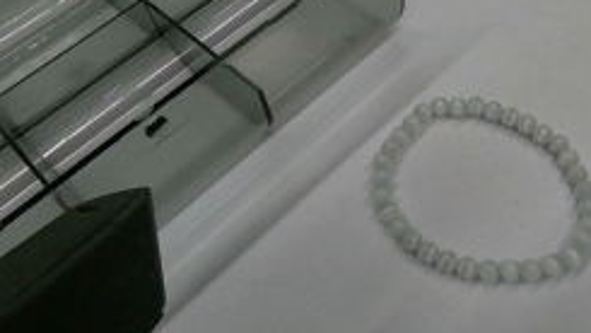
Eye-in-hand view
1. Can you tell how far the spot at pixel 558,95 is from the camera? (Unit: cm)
It's 16.3 cm away.
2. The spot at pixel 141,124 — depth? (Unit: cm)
Depth: 13.0 cm.
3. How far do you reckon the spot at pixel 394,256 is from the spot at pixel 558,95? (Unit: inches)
Straight line: 3.1 in.
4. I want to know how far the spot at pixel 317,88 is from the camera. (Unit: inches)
I'd estimate 6.9 in.
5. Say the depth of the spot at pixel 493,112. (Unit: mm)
Around 161 mm.
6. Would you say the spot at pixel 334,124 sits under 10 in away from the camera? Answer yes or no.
yes
